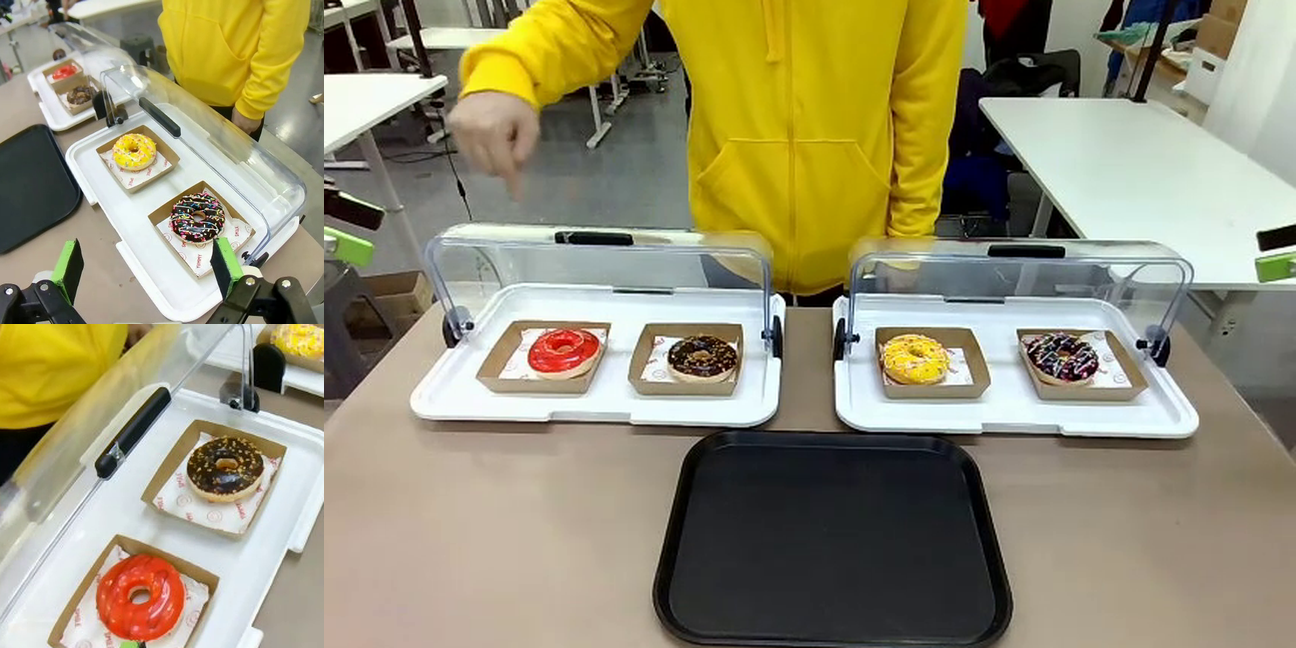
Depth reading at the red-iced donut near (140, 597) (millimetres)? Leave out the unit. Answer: 441
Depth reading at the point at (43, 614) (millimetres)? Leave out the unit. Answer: 460
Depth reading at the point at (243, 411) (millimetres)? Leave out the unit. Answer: 554
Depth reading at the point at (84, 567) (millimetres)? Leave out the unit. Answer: 488
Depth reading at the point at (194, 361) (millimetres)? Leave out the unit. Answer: 383
